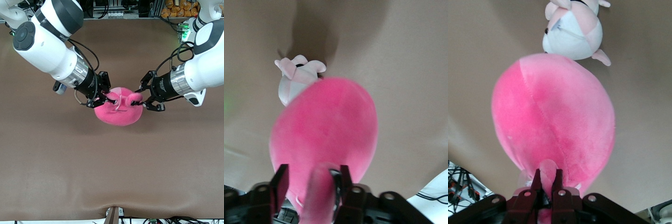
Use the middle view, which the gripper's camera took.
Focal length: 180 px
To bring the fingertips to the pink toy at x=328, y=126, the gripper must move 1.4 cm right, 4.7 cm up and 2.9 cm forward.
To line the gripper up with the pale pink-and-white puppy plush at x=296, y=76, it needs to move 5.3 cm left.
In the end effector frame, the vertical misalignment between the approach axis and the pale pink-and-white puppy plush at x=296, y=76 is 12.3 cm up.
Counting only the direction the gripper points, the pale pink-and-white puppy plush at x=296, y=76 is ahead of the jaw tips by 24.6 cm.
